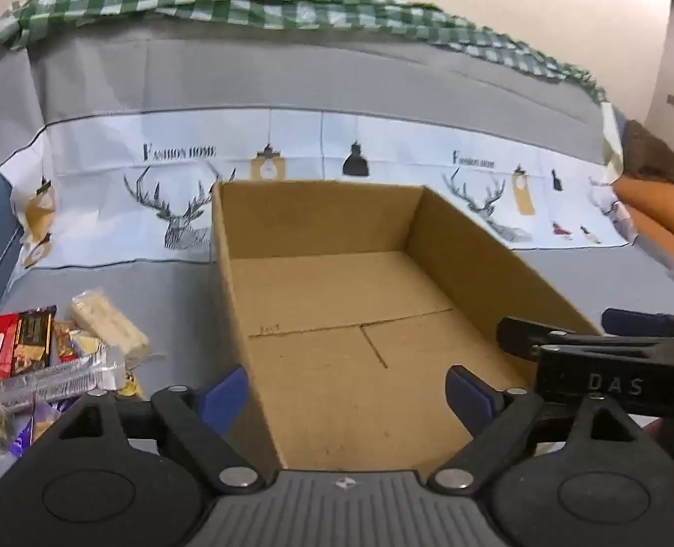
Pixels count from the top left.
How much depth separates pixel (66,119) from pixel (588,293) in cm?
16.2
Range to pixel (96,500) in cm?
4.5
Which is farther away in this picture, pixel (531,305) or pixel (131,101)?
pixel (131,101)
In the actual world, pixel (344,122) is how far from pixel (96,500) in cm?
67.7
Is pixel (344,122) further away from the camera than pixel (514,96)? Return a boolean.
False
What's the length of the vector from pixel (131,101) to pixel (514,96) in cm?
85.2
